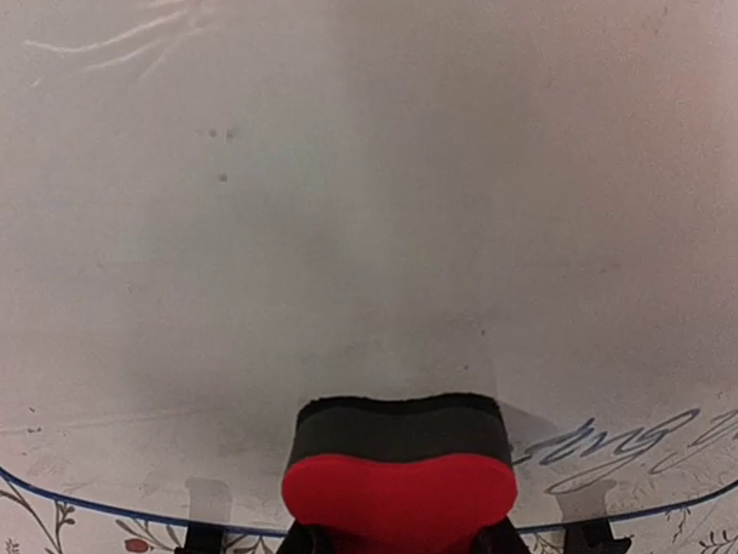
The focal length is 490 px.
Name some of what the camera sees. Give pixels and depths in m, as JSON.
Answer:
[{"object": "red eraser", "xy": [400, 479], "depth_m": 0.070}]

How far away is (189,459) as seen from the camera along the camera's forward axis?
0.10 m

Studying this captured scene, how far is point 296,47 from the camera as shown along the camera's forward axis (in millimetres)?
42

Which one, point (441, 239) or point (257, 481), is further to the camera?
point (257, 481)

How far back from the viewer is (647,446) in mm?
107

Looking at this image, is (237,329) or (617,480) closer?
(237,329)

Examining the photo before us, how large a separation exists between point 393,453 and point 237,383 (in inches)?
1.12

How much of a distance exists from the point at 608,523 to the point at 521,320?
157 mm

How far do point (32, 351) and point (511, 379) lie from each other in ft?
0.28

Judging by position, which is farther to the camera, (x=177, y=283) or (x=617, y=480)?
(x=617, y=480)

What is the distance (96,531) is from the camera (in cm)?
15.9

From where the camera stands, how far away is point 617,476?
12.0 cm

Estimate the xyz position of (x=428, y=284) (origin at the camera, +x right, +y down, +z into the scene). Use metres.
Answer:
(0.008, 0.001, 0.063)

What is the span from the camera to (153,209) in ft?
0.18

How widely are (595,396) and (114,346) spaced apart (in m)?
0.09

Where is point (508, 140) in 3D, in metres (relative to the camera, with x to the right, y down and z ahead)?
(0.015, -0.015, 0.049)

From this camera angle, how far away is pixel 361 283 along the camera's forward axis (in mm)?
63

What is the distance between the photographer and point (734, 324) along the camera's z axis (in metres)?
0.07
